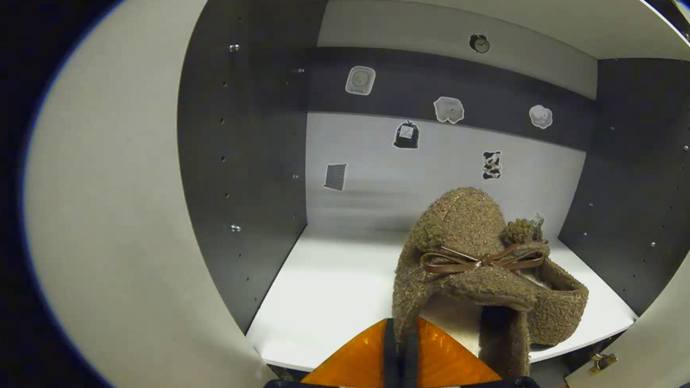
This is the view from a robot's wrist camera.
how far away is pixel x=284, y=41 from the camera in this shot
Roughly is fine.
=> approx. 228 mm
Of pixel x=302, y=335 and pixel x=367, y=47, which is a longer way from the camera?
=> pixel x=367, y=47
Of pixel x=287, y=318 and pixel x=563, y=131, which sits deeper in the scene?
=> pixel x=563, y=131
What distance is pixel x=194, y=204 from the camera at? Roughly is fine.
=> approx. 149 mm
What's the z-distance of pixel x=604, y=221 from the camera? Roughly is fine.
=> approx. 256 mm
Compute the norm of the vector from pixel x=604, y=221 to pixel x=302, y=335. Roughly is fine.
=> approx. 496 mm
